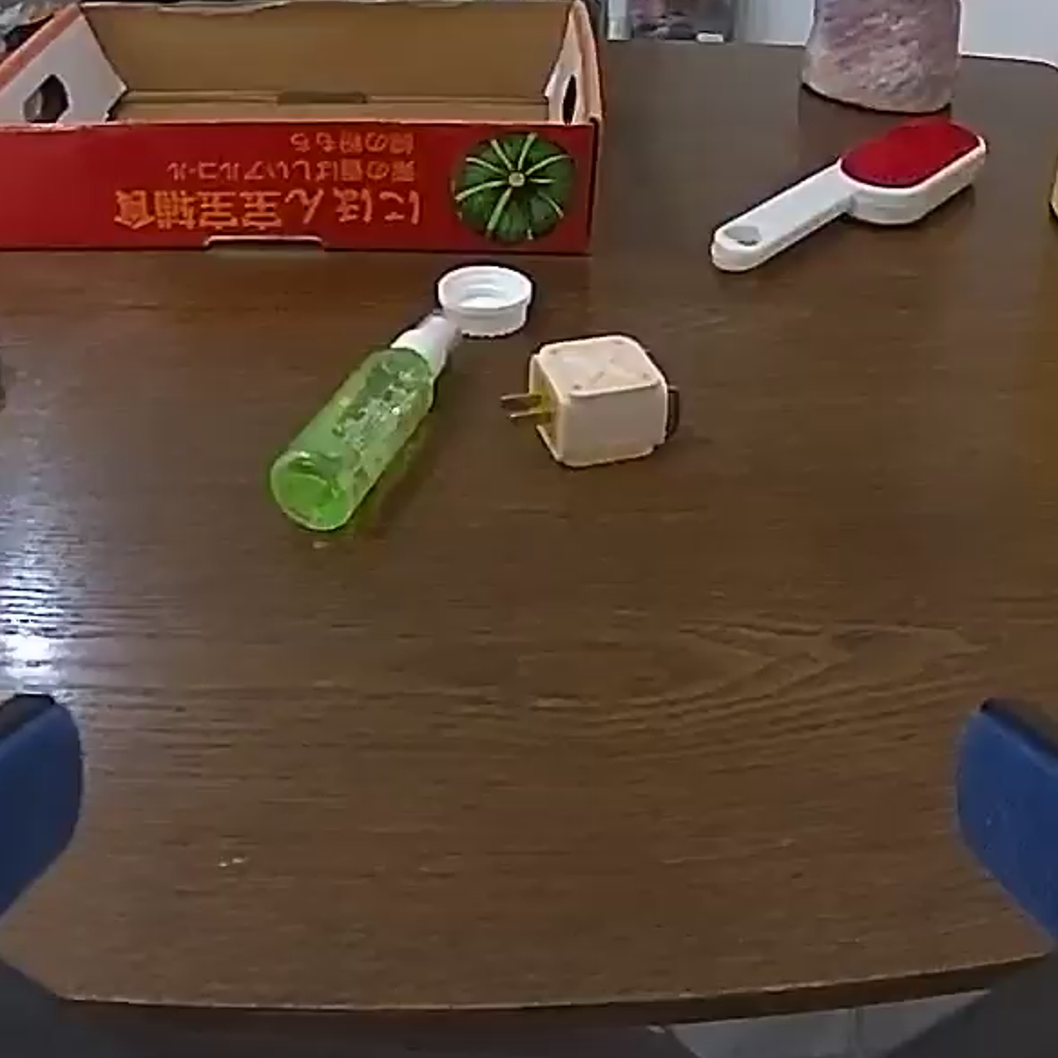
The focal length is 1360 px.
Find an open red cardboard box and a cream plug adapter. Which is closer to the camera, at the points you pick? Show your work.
Open red cardboard box: at (269, 189), depth ≈ 64.3 cm
Cream plug adapter: at (604, 401), depth ≈ 50.0 cm
Compare the depths: 50.0 < 64.3
Closer to the camera: cream plug adapter
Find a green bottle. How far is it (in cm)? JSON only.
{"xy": [363, 437], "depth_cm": 48.2}
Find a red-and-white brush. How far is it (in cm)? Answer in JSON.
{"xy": [852, 192], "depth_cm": 69.8}
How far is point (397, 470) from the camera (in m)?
0.509
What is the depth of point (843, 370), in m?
0.579
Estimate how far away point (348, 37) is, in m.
0.828
